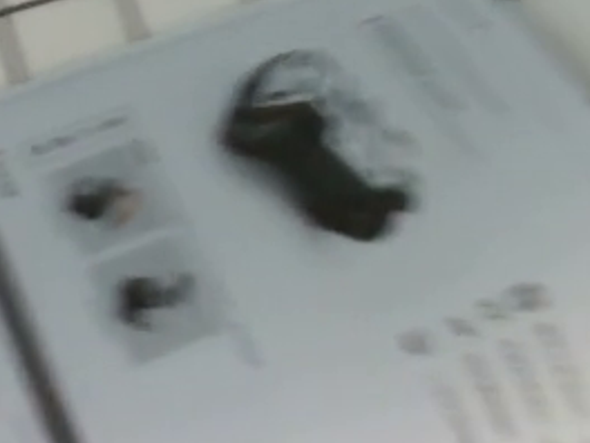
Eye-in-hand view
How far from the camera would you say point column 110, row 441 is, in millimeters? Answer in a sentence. The camera sees point column 110, row 441 at a depth of 348 mm.
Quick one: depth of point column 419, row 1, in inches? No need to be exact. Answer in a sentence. Point column 419, row 1 appears at a camera distance of 17 in.
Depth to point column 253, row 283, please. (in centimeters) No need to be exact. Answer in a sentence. Point column 253, row 283 appears at a camera distance of 37 cm.
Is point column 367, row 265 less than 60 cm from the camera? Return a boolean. true
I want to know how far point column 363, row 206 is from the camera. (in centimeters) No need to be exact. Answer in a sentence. From the viewpoint of this photo, point column 363, row 206 is 39 cm away.
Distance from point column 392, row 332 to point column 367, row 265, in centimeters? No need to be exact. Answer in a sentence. The direct distance between point column 367, row 265 and point column 392, row 332 works out to 2 cm.
